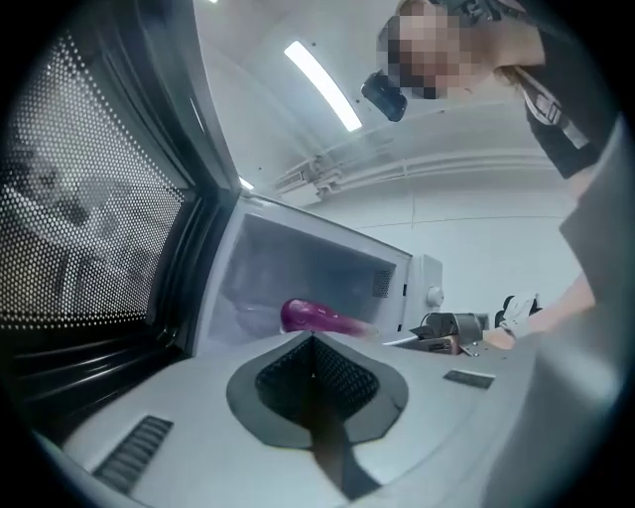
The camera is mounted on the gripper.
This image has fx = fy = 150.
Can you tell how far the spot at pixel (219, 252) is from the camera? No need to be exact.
I'd estimate 17 centimetres.
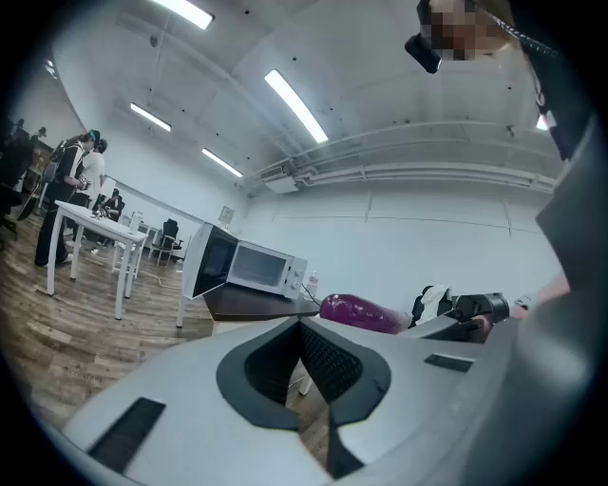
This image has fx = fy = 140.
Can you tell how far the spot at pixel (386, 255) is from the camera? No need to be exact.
I'd estimate 206 centimetres.
